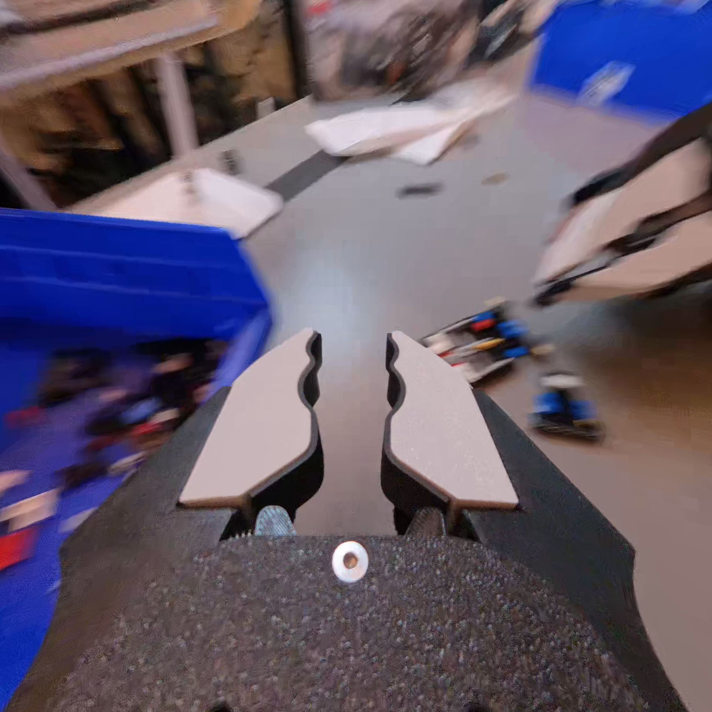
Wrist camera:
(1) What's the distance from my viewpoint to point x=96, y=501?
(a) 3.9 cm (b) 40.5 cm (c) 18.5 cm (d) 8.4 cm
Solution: (c) 18.5 cm
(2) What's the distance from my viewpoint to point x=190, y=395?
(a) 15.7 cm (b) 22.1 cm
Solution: (b) 22.1 cm
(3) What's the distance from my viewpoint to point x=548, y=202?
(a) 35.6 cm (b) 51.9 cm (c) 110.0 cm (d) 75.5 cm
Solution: (a) 35.6 cm
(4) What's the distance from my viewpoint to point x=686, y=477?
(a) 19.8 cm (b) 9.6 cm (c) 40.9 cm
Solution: (a) 19.8 cm
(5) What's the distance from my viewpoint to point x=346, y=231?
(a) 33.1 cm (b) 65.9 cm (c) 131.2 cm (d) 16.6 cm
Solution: (a) 33.1 cm
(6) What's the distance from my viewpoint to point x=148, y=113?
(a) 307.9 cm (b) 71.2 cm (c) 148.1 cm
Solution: (c) 148.1 cm
